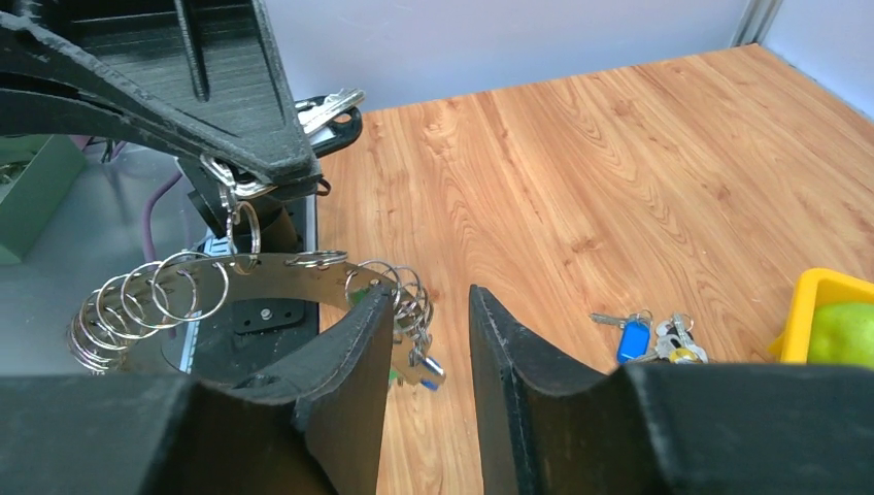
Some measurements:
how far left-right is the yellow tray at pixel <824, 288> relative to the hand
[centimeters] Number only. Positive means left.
-31.6
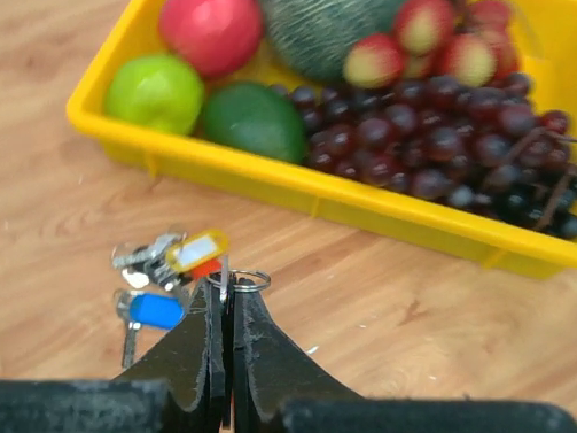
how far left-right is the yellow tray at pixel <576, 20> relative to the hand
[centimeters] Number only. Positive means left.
-27.9
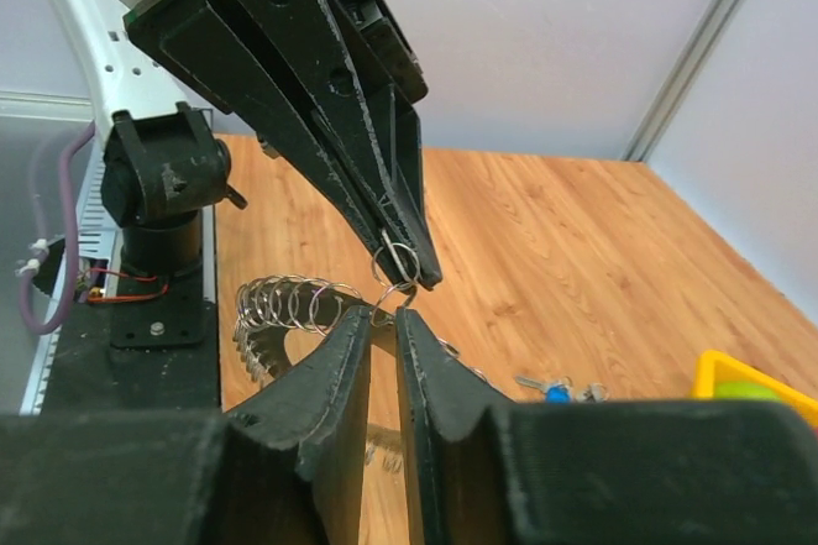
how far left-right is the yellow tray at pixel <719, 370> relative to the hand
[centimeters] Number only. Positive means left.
-29.7
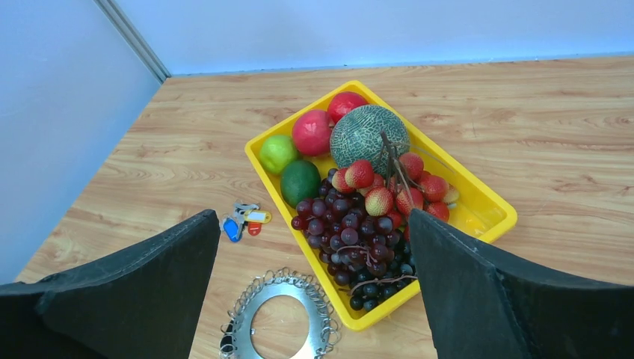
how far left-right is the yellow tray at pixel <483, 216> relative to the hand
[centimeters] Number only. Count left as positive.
-23.5
